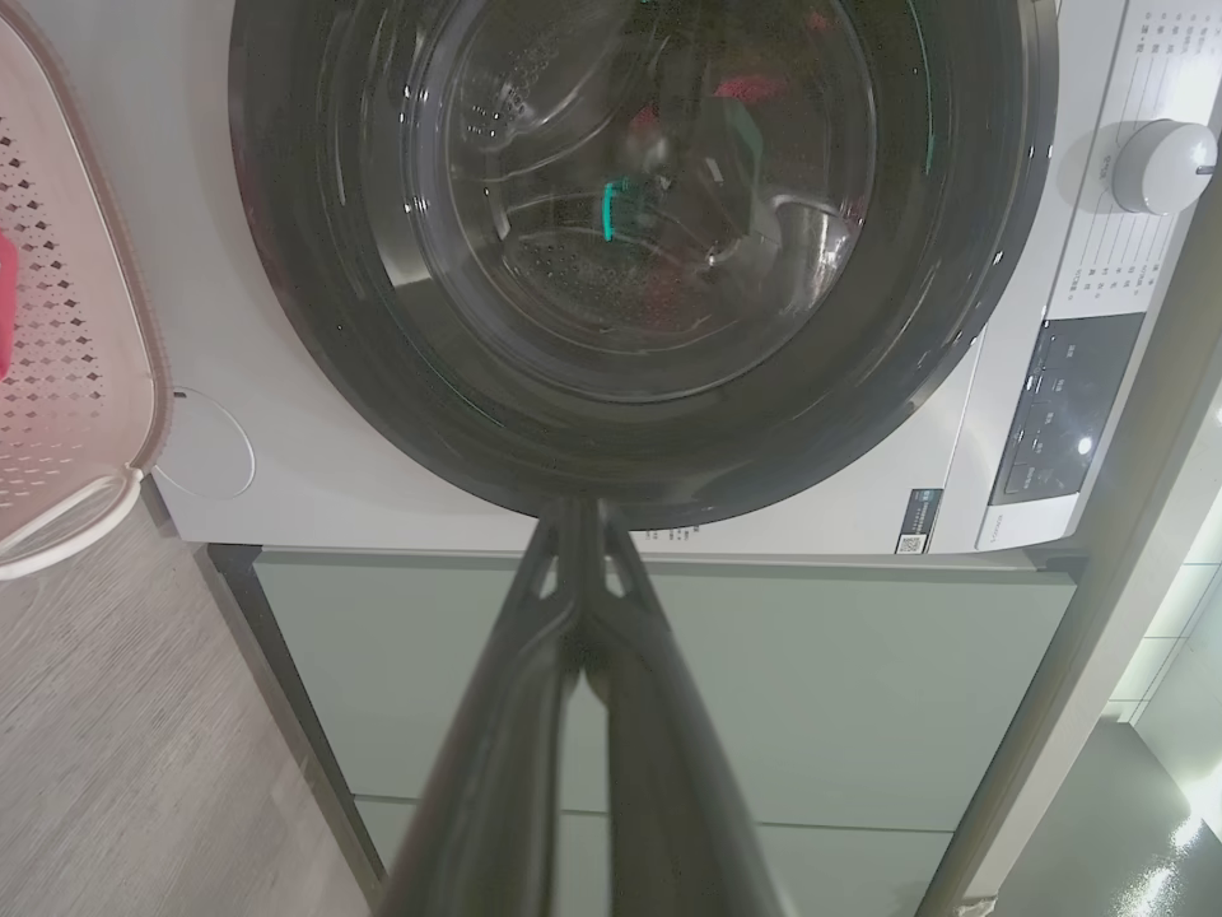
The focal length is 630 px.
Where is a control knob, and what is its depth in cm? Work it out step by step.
Pixel: (1153, 164)
Edge pixels: (1114, 163), (1210, 171)
Span in the image = √((1210 - 1114)² + (171 - 163)²) = 96 px
Physical span ≈ 5.9 cm
Distance = focal length × physical span / span in the image = 630 × 5.9 / 96 = 38.7 cm
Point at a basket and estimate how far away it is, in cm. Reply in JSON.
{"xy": [71, 508], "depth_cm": 38.1}
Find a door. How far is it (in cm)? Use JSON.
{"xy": [969, 293], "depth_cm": 39.1}
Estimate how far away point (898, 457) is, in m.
0.502
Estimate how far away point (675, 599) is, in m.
0.612
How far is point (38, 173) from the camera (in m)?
0.382
